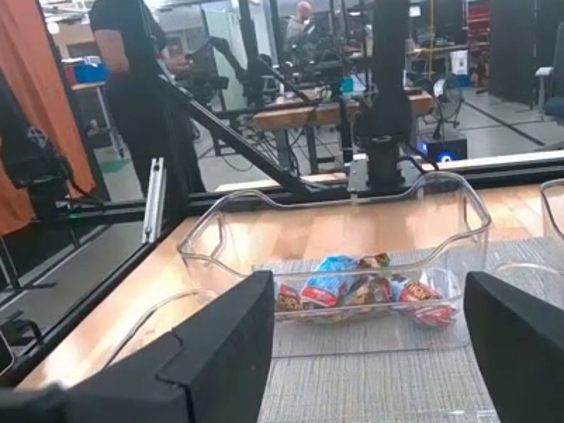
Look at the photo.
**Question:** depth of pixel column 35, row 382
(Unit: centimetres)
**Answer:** Estimated at 42 centimetres.

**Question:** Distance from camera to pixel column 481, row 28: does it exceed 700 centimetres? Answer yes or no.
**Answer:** No.

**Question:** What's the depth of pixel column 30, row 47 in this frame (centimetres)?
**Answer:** 332 centimetres, roughly.

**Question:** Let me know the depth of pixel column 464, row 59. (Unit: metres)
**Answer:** It's about 3.91 metres away.

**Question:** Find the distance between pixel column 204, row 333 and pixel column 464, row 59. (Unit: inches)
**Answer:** Approximately 174 inches.

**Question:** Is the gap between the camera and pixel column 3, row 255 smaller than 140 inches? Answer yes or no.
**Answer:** Yes.

